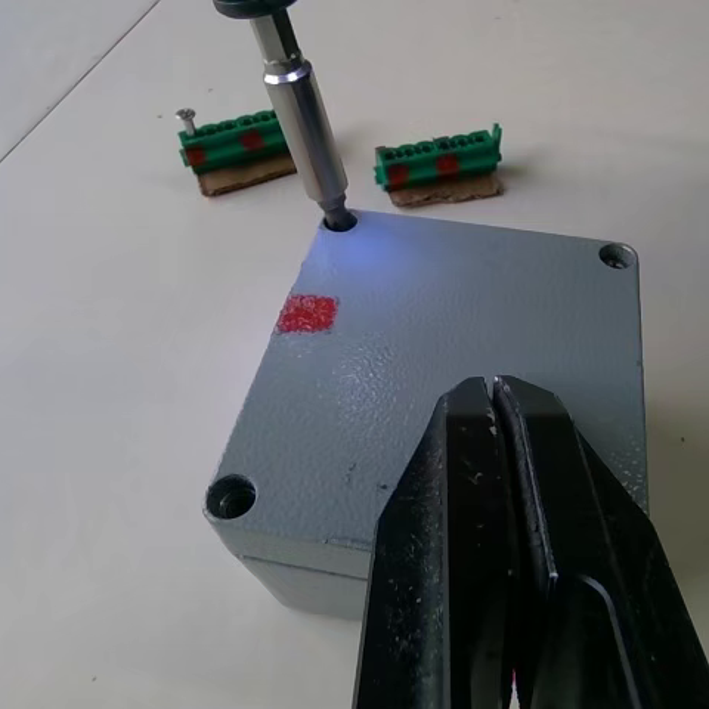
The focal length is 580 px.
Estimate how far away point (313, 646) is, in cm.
12.7
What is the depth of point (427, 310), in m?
0.12
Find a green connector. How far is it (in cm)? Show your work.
Position in the image: (418, 163)
Opposite edges: (375, 171), (498, 147)
Span in the image = √((498 − 375)² + (171 − 147)²) = 125 px
Real span ≈ 4.6 cm
Distance from the camera = focal length × real span / span in the image = 580 × 4.6 / 125 = 21.3 cm
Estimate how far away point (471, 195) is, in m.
0.21
